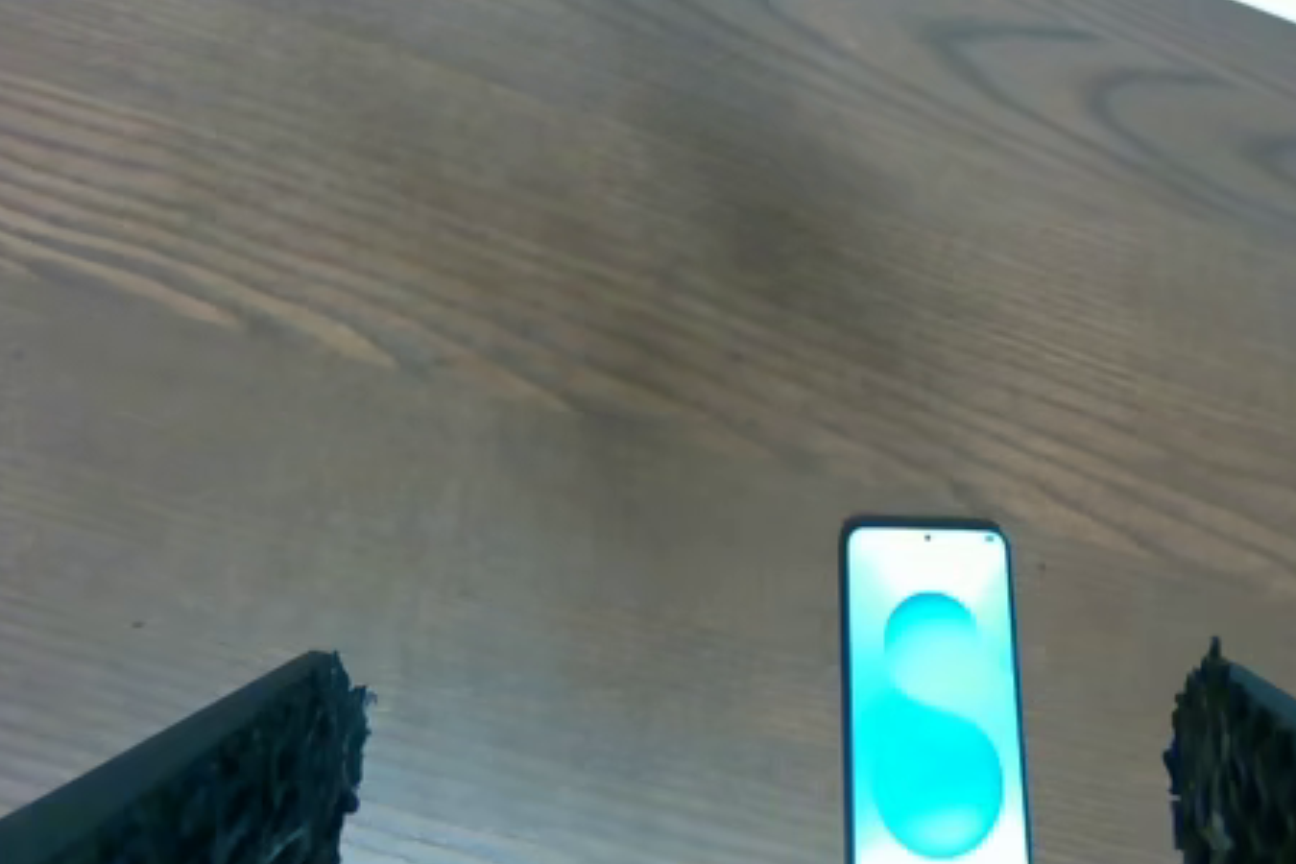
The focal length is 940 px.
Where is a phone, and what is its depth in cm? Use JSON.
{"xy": [937, 819], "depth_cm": 36.8}
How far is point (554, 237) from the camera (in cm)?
40.8
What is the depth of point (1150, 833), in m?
0.392
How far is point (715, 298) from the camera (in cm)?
41.8
